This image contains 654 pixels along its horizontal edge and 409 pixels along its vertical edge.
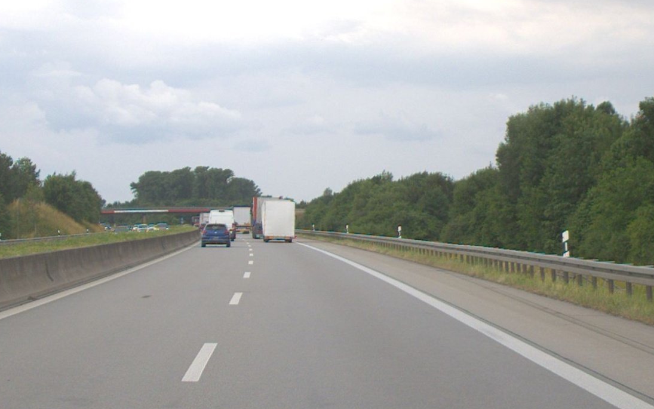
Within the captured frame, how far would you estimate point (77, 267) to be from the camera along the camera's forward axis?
46.2 m

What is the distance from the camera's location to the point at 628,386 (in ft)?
60.9

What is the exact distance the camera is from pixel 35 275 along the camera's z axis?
38936 millimetres

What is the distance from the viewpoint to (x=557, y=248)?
162 ft

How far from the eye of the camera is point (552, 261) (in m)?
48.3

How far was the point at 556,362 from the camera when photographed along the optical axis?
21.8m
